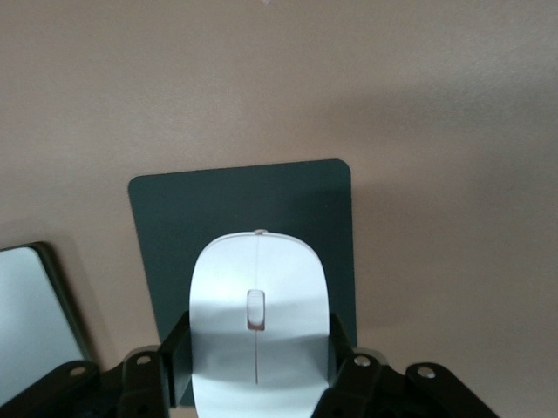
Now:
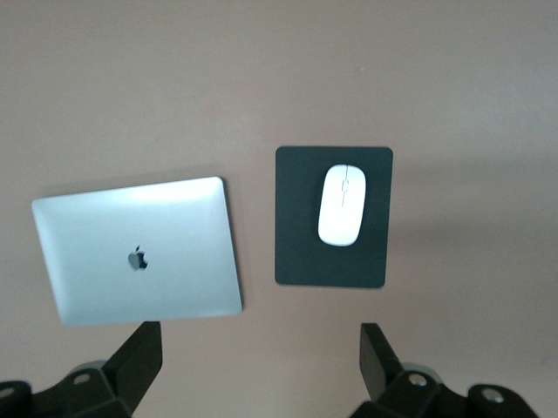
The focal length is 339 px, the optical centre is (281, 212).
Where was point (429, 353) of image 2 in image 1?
out of view
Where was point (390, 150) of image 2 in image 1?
[343, 163]
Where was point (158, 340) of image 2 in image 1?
on the gripper
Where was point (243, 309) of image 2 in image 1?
out of view
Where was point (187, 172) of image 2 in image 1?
out of view
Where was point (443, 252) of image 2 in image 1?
[459, 335]
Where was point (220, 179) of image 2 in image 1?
[32, 251]
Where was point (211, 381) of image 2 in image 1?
out of view
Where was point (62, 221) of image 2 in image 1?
out of view
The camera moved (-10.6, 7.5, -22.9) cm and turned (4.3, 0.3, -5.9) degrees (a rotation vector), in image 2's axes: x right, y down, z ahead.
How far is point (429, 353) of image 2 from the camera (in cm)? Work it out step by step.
In image 1: out of view, so can't triangulate
Depth ≈ 51.9 cm
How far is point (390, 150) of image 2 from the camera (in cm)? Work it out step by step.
In image 1: (343, 163)
Lens distortion: small
Without the rotation = (343, 163) rotated by (-4.3, -0.3, 5.9) degrees = (344, 195)
Disparity in x = 344 - 390 = -46 px
Pixels from centre = 344 - 281 = 63 px
Depth = (focal length * move right - pixels from centre * move ahead) / disparity = (339 * (-10.6) - 63 * (-22.9)) / (-46) = (-3593.4 - (-1442.7)) / (-46) = -2150.7 / (-46) = 46.8 cm
